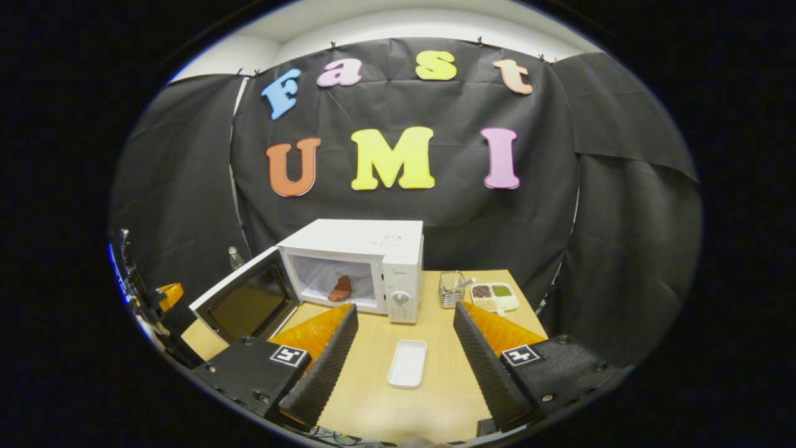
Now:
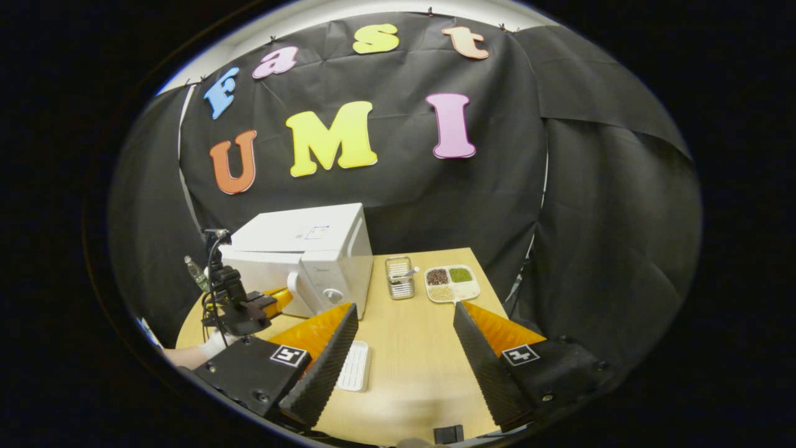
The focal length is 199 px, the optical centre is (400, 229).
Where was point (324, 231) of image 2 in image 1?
[398, 240]
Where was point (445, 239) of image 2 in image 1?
[486, 261]
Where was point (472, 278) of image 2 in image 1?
[511, 294]
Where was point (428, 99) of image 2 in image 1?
[482, 132]
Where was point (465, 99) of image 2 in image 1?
[513, 135]
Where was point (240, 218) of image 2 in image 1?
[289, 221]
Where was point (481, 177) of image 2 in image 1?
[522, 207]
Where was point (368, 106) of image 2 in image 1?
[429, 132]
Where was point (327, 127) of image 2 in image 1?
[391, 147]
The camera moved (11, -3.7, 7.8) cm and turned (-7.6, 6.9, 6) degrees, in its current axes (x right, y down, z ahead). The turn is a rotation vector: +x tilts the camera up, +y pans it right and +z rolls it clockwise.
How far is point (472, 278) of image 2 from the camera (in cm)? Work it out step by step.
In image 1: (511, 294)
Lens distortion: too large to triangulate
Estimated depth ≈ 58.1 cm
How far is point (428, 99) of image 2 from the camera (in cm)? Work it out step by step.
In image 1: (482, 132)
Lens distortion: too large to triangulate
Estimated depth ≈ 59.3 cm
